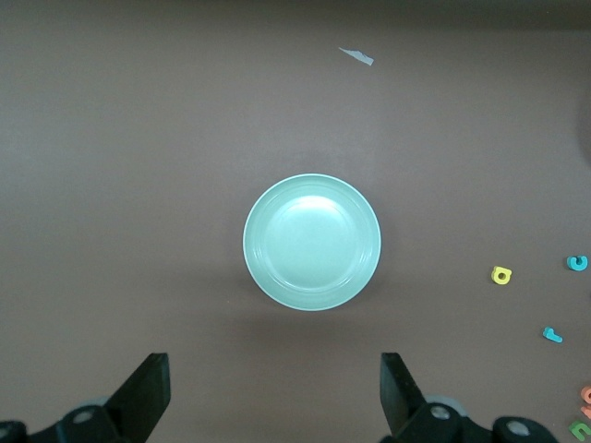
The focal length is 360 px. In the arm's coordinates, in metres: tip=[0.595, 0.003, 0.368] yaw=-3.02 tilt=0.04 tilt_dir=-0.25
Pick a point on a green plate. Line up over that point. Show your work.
Green plate: pixel (312, 240)
Where the gripper would land: (300, 248)
Gap right in the picture: about 0.018 m
Gap up in the picture: about 0.012 m
Picture right, in the arm's axes = (cos(yaw), sin(yaw)) = (cos(-3.02), sin(-3.02)) = (-0.993, -0.121)
Picture up, in the arm's axes = (-sin(yaw), cos(yaw)) = (0.121, -0.993)
Move = gap right * picture right + gap up * picture up = 0.018 * (-0.993, -0.121) + 0.012 * (0.121, -0.993) = (-0.016, -0.014) m
Goal = tip + move = (0.595, 0.003) + (-0.016, -0.014) = (0.579, -0.011) m
Distance to move = sqrt((-0.016)^2 + (-0.014)^2) = 0.021 m
Lined up to begin with (within 0.02 m)? 0.021 >= 0.02, so no
